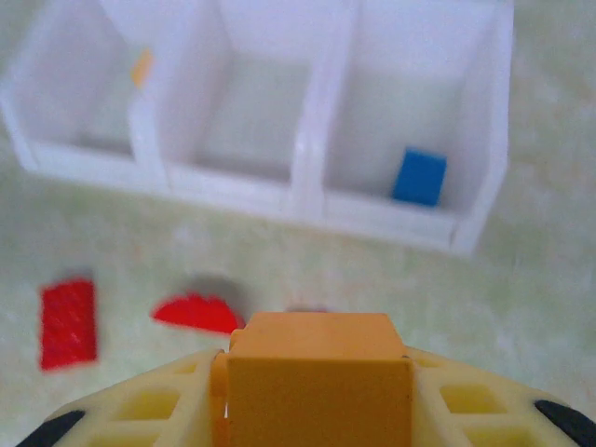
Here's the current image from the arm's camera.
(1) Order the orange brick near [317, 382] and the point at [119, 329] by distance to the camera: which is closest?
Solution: the orange brick near [317, 382]
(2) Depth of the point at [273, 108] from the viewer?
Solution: about 335mm
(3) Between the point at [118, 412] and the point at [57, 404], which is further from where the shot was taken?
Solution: the point at [57, 404]
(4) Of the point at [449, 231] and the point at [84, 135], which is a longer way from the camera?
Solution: the point at [84, 135]
